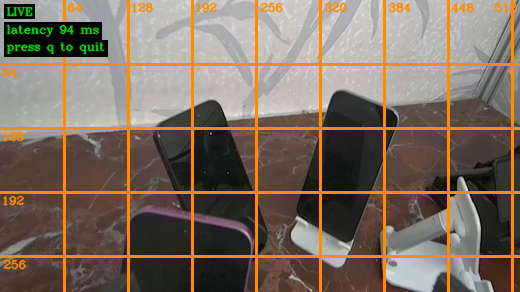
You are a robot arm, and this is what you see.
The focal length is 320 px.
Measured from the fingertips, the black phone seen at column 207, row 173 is 7.6 inches away.
